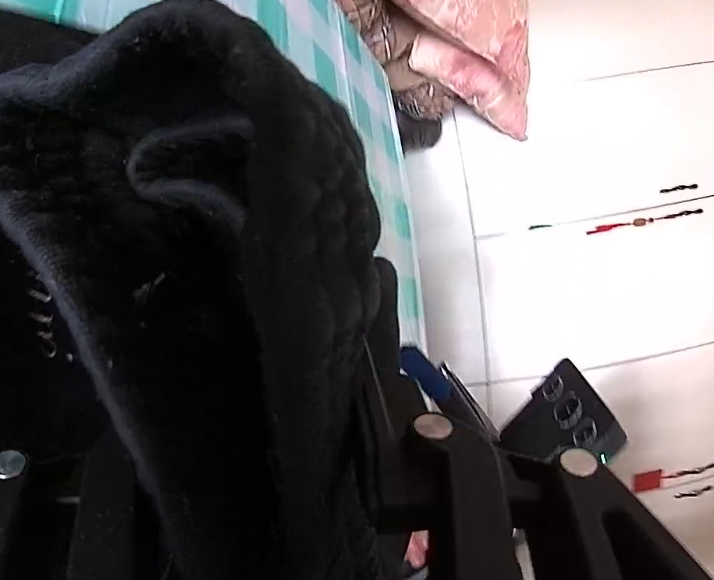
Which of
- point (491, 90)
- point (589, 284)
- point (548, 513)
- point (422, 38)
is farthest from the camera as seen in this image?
point (589, 284)

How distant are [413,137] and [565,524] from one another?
129.2cm

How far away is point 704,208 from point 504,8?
838mm

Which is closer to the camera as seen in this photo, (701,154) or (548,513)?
(548,513)

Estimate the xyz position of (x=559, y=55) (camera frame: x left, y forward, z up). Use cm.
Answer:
(-64.3, 125.1, 67.9)

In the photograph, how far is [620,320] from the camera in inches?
47.65

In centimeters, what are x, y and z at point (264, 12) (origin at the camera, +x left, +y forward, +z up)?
(7.4, 35.5, 23.4)

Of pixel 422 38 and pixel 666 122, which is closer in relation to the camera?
pixel 422 38

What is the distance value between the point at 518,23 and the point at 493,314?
0.773 meters

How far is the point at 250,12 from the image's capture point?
13.06 inches

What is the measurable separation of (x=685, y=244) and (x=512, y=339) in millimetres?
583

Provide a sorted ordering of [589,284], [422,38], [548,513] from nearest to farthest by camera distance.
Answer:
[548,513]
[422,38]
[589,284]

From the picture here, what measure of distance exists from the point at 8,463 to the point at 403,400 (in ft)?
0.240

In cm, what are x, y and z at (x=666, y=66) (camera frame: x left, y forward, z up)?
(-97.4, 113.3, 62.2)

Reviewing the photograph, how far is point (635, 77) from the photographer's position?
1171 mm

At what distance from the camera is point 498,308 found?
132.4 cm

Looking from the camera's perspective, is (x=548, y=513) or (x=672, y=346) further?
(x=672, y=346)

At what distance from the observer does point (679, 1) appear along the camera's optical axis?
1.095 m

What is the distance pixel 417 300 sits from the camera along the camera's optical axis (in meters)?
0.694

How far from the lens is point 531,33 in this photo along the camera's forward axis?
1.277 metres

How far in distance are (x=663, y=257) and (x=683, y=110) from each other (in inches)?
17.37

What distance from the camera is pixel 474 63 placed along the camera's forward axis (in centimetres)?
99.5

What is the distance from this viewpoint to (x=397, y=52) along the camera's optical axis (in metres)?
0.919
